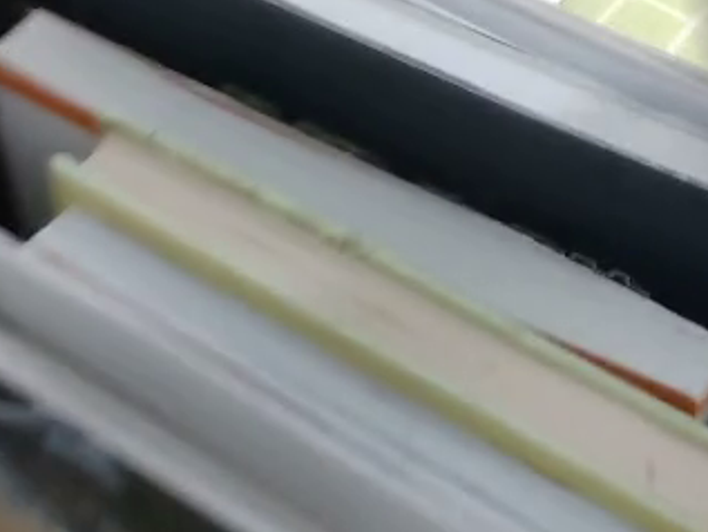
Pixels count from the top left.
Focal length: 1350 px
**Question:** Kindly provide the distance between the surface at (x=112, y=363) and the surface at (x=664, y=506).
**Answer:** Somewhere around 4.2 inches.

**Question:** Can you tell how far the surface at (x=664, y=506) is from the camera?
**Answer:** Close to 10.2 inches.

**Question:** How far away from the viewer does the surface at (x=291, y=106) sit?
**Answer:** Somewhere near 14.3 inches.

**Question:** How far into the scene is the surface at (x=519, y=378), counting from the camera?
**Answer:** It's 10.9 inches away.

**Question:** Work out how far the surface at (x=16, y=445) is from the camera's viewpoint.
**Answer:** 10.5 inches, roughly.

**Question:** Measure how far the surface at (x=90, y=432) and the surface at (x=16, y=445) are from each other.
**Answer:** Estimated: 1.2 inches.

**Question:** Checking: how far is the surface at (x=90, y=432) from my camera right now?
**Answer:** Around 9.7 inches.

